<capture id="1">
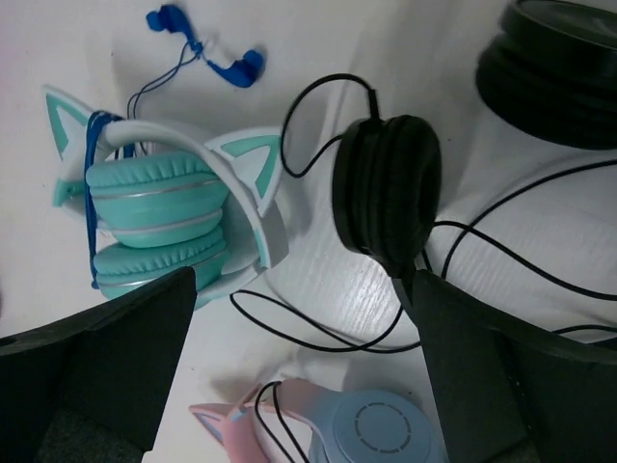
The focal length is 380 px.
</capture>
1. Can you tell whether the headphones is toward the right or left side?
Left.
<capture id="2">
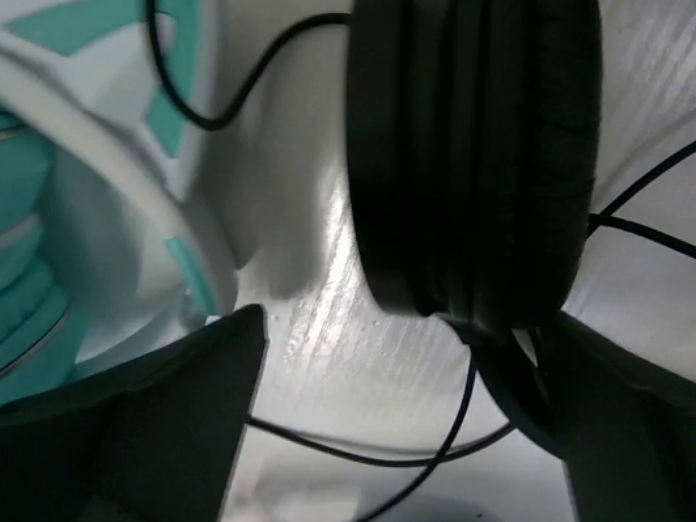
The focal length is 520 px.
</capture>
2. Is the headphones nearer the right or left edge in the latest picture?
Right.
